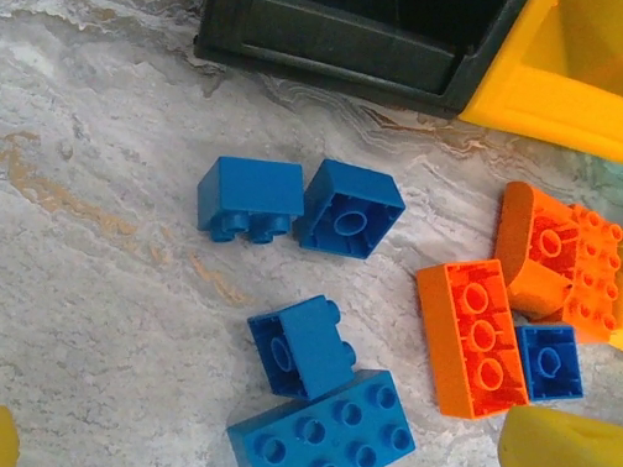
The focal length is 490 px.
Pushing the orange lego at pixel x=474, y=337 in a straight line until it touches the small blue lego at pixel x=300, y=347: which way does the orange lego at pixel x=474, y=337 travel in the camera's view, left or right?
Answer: left
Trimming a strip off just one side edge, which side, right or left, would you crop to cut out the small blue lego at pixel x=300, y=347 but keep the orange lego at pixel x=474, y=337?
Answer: left
